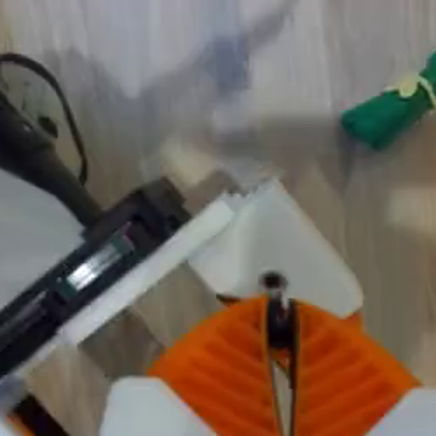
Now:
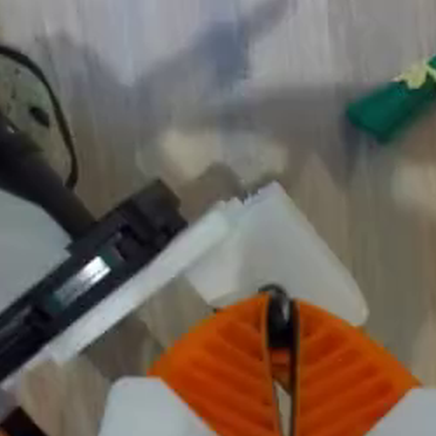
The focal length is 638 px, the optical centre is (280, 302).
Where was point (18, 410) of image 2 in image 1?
[30, 397]
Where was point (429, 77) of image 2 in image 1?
[420, 87]
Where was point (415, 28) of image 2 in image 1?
[407, 41]
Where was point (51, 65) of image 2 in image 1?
[61, 78]
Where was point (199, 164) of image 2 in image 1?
[201, 170]
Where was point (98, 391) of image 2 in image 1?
[100, 391]
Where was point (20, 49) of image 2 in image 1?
[33, 59]
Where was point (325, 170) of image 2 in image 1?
[322, 176]
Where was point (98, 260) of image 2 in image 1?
[110, 247]
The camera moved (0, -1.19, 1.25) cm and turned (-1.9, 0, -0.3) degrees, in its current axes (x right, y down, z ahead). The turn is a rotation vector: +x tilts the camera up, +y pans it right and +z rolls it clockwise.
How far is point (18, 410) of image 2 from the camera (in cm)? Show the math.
Match in image 1: (30, 397)
Lens distortion: small
Without the rotation = (30, 397) rotated by (1.9, 0, 0.3) degrees = (31, 374)
Parallax in y = 374 - 410 = -36 px
Pixels from centre = 374 - 302 = 72 px
Depth = (focal length * move down - pixels from centre * move ahead) / parallax = (638 * (-1.19) - 72 * 1.25) / (-36) = (-759.22 - 90) / (-36) = -849.22 / (-36) = 23.6 cm
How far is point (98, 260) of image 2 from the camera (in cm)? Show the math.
Match in image 1: (110, 247)
Lens distortion: small
Without the rotation = (110, 247) rotated by (1.9, 0, 0.3) degrees = (110, 225)
Parallax in y = 225 - 260 = -35 px
Pixels from centre = 225 - 302 = -77 px
Depth = (focal length * move down - pixels from centre * move ahead) / parallax = (638 * (-1.19) - (-77) * 1.25) / (-35) = (-759.22 - (-96.25)) / (-35) = -662.97 / (-35) = 18.9 cm
